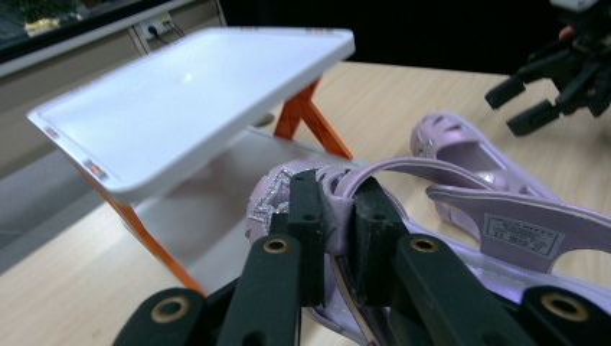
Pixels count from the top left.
Operator: Which of the two, the surface at (388, 150) or the surface at (395, 90), is further from the camera? Answer in a sentence.
Robot: The surface at (395, 90) is more distant.
Operator: How far from the camera would you say the surface at (6, 129) is? Answer in a sentence.
Robot: The camera is 126.7 centimetres from the surface at (6, 129).
Operator: Depth estimate for the surface at (435, 62), please. Tell me briefly.
Robot: Maybe 97.6 centimetres.
Operator: Estimate depth: the surface at (290, 278). Answer in a sentence.
Robot: It's 6.0 centimetres away.
Operator: what depth is the surface at (162, 101) at
Answer in a sentence.
Robot: That's 27.0 centimetres.
Operator: I want to know how far the surface at (182, 92) is from the camera. Tell me briefly.
Robot: About 27.5 centimetres from the camera.
